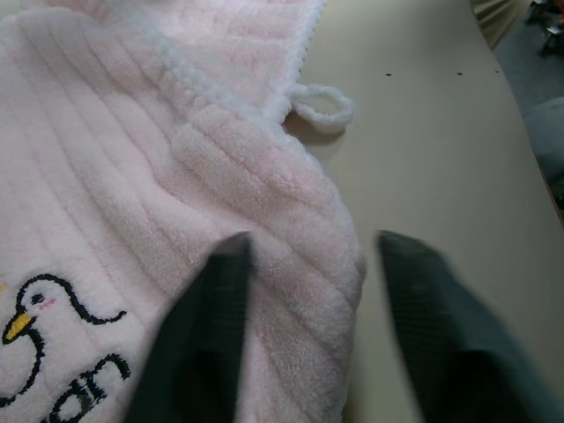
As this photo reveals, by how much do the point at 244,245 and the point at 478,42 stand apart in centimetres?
18.3

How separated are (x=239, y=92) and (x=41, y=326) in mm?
121

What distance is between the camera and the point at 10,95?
16.6 cm

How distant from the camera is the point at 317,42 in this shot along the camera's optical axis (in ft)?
0.625

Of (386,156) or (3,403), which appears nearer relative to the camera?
(3,403)

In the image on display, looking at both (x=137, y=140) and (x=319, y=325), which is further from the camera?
(x=137, y=140)

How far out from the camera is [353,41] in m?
0.191

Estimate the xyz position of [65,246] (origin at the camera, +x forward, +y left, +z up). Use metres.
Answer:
(0.122, 0.077, -0.012)

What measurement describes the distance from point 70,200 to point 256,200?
0.250 feet

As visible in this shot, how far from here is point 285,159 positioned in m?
0.116

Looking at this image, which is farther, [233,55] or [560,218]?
[233,55]

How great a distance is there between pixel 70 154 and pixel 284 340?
120 mm

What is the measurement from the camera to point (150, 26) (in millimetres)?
184

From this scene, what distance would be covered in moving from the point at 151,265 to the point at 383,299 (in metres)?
0.075

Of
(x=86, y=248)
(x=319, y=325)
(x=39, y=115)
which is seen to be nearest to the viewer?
(x=319, y=325)

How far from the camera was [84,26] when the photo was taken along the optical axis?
7.44 inches

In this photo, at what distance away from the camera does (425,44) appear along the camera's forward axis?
0.190 metres

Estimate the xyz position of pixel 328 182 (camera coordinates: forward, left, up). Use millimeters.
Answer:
(113, -15, 10)

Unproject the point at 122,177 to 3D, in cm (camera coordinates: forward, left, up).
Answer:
(13.4, 6.2, 1.4)

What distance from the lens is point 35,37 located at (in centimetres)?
18.3

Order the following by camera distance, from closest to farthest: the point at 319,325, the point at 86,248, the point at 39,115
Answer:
the point at 319,325
the point at 86,248
the point at 39,115

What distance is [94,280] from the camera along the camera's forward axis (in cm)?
11.5
